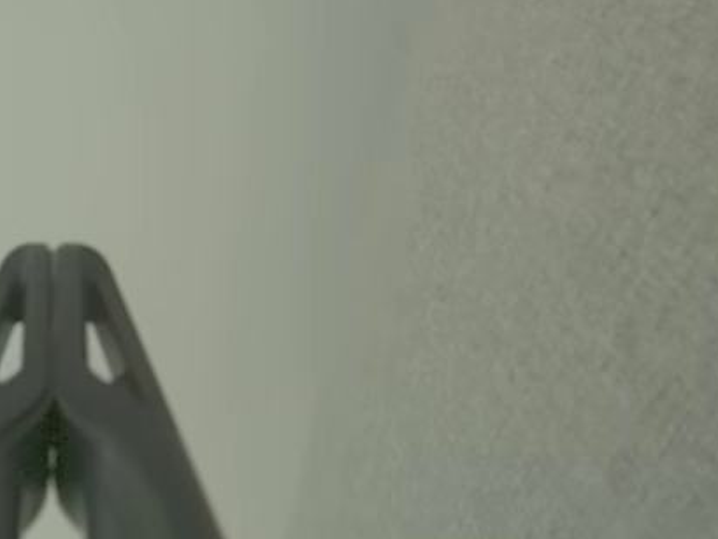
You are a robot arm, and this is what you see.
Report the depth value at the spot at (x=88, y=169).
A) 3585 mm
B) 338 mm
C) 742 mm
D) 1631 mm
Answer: C
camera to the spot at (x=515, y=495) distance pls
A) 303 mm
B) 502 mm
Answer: A
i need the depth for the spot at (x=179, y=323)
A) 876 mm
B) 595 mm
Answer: A
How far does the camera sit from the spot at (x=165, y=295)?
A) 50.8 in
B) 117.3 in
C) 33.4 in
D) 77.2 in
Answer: C
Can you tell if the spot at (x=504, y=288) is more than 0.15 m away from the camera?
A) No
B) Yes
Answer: B
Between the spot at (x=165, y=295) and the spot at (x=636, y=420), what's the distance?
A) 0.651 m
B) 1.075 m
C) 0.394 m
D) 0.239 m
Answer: A
